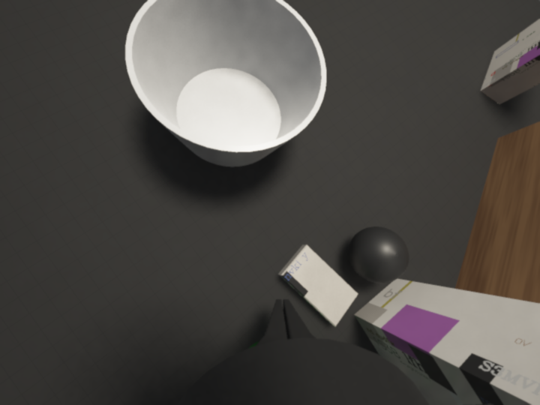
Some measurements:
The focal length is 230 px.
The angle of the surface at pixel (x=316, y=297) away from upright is 90 deg.
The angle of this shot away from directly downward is 16 deg.
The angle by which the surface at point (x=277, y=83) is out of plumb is 12 deg.
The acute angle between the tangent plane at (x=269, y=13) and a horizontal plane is 79 deg.
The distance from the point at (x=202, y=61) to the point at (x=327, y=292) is 20 cm.
